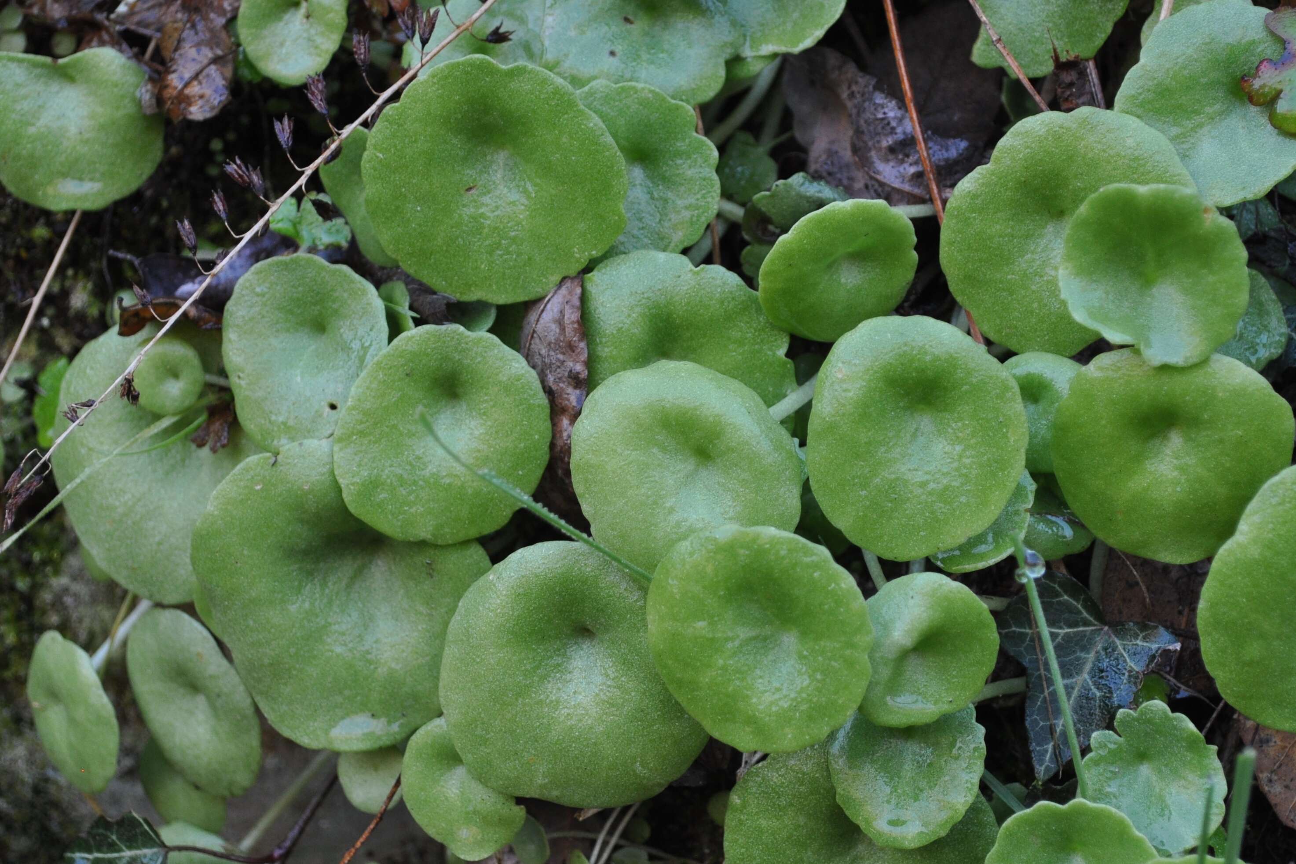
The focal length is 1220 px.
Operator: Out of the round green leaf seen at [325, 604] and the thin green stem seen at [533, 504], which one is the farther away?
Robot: round green leaf
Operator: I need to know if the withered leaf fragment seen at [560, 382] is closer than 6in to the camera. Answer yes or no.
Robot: No.
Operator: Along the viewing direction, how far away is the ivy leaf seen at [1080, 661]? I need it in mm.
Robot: 203
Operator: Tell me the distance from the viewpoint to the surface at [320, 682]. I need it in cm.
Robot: 21.8
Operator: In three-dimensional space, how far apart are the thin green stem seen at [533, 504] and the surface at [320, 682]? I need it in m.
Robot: 0.063
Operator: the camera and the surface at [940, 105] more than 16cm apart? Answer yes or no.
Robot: Yes.
